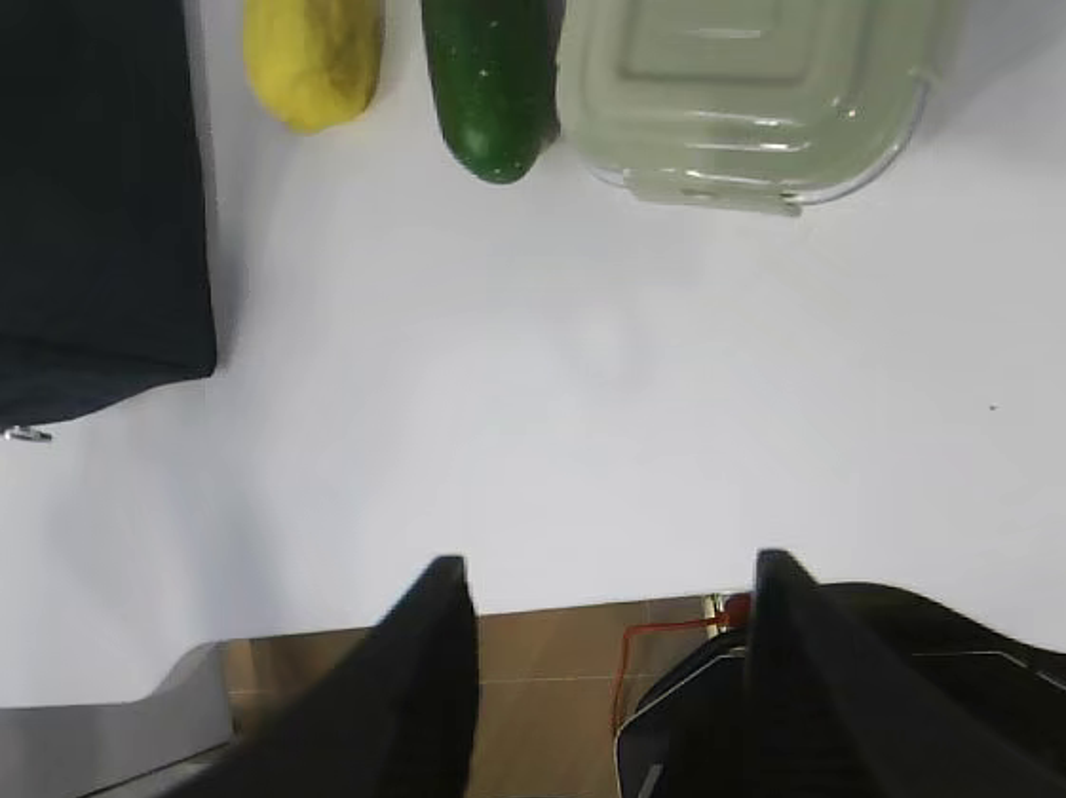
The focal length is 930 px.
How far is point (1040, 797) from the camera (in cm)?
6.8
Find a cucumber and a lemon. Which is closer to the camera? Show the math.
Cucumber: at (489, 84), depth ≈ 30.3 cm
Lemon: at (312, 61), depth ≈ 35.0 cm
Depths: 30.3 < 35.0
Closer to the camera: cucumber
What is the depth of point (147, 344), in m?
0.400
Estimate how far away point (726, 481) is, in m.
0.310
